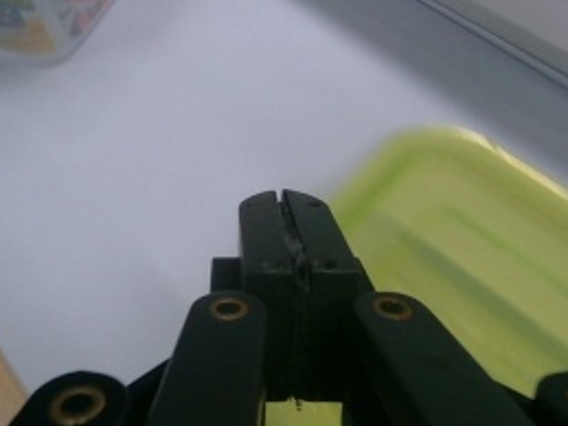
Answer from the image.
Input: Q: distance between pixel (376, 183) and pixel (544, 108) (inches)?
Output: 3.3
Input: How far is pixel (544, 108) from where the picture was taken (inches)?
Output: 8.6
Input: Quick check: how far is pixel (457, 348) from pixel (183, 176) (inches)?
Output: 5.9
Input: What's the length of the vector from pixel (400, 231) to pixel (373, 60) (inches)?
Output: 3.5
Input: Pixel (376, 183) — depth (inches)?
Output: 7.9
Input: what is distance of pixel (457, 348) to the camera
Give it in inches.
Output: 2.7
